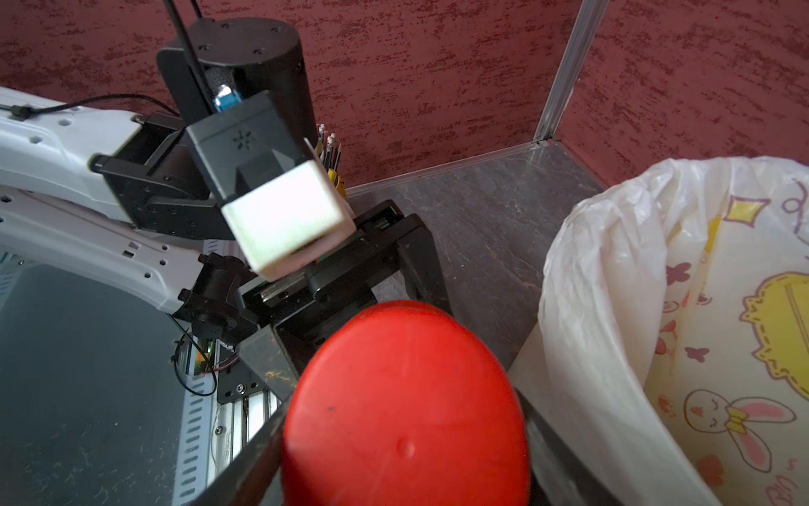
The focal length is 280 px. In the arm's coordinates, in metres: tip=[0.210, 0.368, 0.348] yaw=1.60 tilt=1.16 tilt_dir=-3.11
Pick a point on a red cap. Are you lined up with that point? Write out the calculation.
Red cap: pixel (405, 427)
Spot straight below the gripper: (401, 409)
Gap right in the picture ≈ 0.002 m
Gap up in the picture ≈ -0.010 m
Picture right, in the arm's axes = (cos(yaw), sin(yaw)) = (cos(1.60), sin(1.60)) = (-0.029, 1.000)
Picture up, in the arm's axes = (-sin(yaw), cos(yaw)) = (-1.000, -0.029)
Move = gap right × picture right + gap up × picture up = 0.002 × (-0.029, 1.000) + (-0.010) × (-1.000, -0.029) = (0.010, 0.002) m
Goal = tip + move = (0.210, 0.368) + (0.010, 0.002) = (0.220, 0.370) m
Distance to move = √(0.010² + 0.002²) = 0.010 m
Lined up (within 0.02 m)? 0.010 < 0.02, so yes
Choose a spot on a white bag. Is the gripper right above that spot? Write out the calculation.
White bag: pixel (700, 227)
Spot straight below the gripper: (401, 409)
Gap right in the picture ≈ 0.227 m
Gap up in the picture ≈ 0.127 m
Picture right, in the arm's axes = (cos(yaw), sin(yaw)) = (cos(1.60), sin(1.60)) = (-0.029, 1.000)
Picture up, in the arm's axes = (-sin(yaw), cos(yaw)) = (-1.000, -0.029)
Move = gap right × picture right + gap up × picture up = 0.227 × (-0.029, 1.000) + 0.127 × (-1.000, -0.029) = (-0.134, 0.223) m
Goal = tip + move = (0.210, 0.368) + (-0.134, 0.223) = (0.076, 0.591) m
Distance to move = √((-0.134)² + 0.223²) = 0.260 m
Lined up (within 0.02 m)? 0.260 ≥ 0.02, so no
